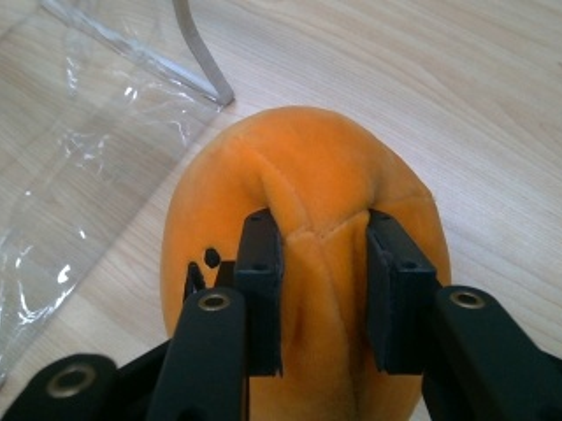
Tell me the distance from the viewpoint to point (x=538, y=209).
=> 9.9 in.
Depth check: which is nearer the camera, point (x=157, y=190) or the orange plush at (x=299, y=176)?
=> The orange plush at (x=299, y=176).
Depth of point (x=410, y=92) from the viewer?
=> 11.1 in.
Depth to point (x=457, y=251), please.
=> 9.6 in.
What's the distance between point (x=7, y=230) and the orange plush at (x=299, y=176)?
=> 10.3 in.
